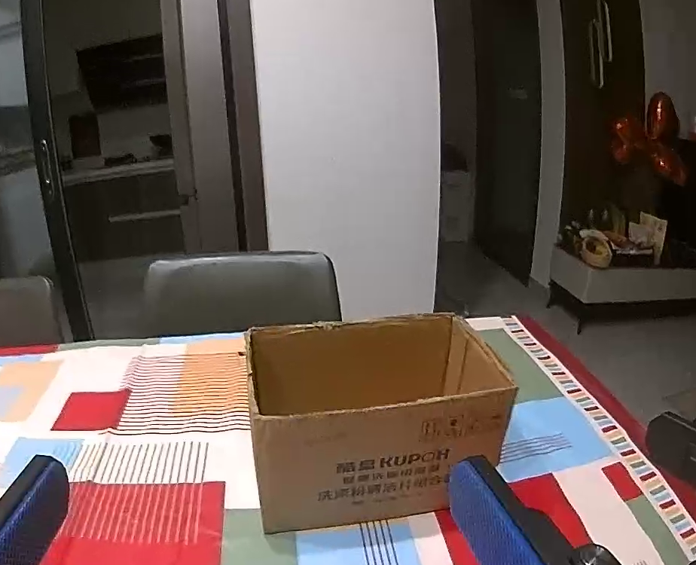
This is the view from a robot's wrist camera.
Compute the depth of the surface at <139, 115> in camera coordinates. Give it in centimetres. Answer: 325.5 cm.
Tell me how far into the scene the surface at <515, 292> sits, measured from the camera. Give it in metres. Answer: 2.870 m.
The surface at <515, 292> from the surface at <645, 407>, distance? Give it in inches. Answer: 50.3 in.
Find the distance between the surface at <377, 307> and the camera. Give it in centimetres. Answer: 167.0 cm.
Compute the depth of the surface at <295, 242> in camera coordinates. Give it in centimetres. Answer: 152.5 cm.
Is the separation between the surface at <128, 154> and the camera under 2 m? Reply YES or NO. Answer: NO.
